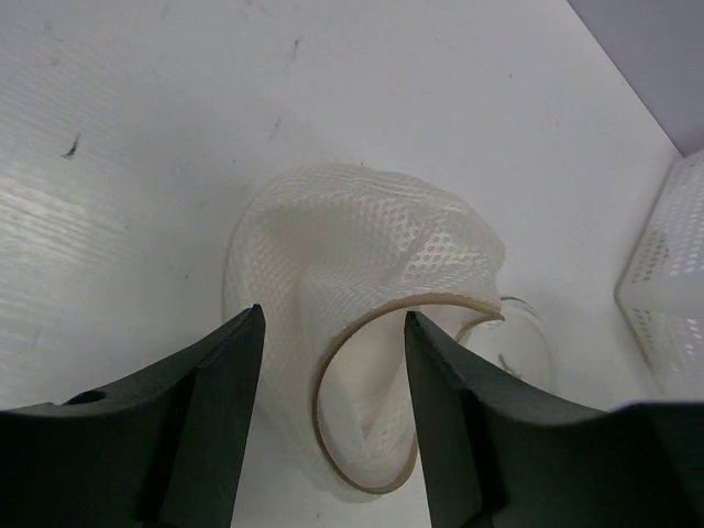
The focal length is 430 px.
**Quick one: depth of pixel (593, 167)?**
477 millimeters.

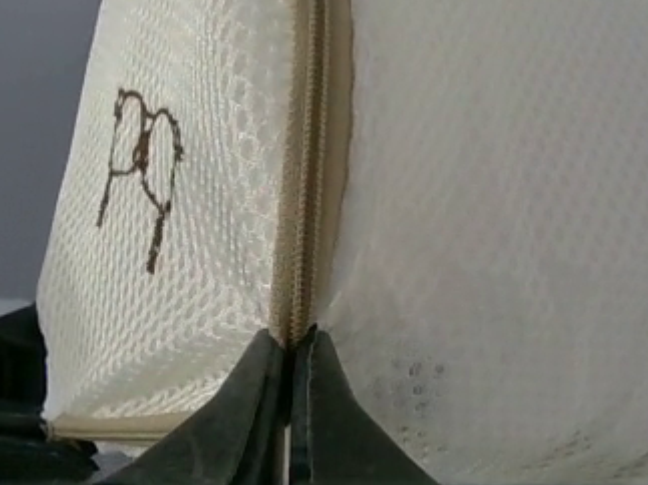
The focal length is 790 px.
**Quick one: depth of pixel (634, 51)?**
176 millimeters.

